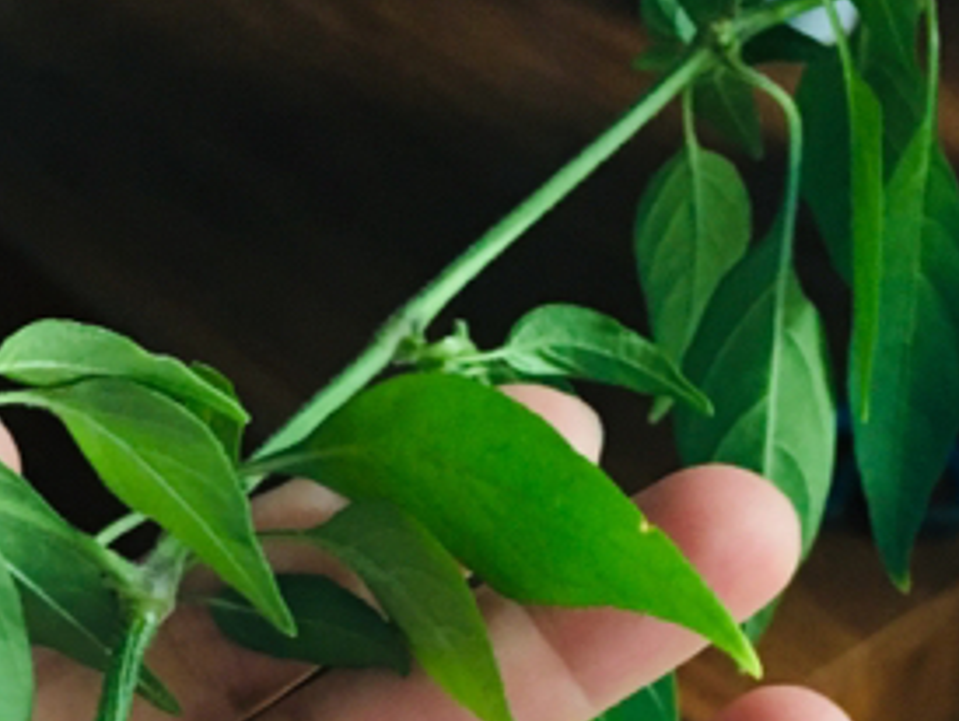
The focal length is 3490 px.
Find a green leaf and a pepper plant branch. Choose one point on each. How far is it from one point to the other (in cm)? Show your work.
Green leaf: pixel (512, 502), depth ≈ 28.6 cm
Pepper plant branch: pixel (477, 260), depth ≈ 31.2 cm
Offset across the image ≈ 2.4 cm
Depth offset = 31.2 - 28.6 = 2.6 cm
Distance = sqrt(offset across the image^2 + depth offset^2) = sqrt(2.4^2 + 2.6^2) = 3.5 cm
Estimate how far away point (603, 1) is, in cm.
44.7
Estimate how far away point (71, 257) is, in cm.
41.2
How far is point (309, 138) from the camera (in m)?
0.43
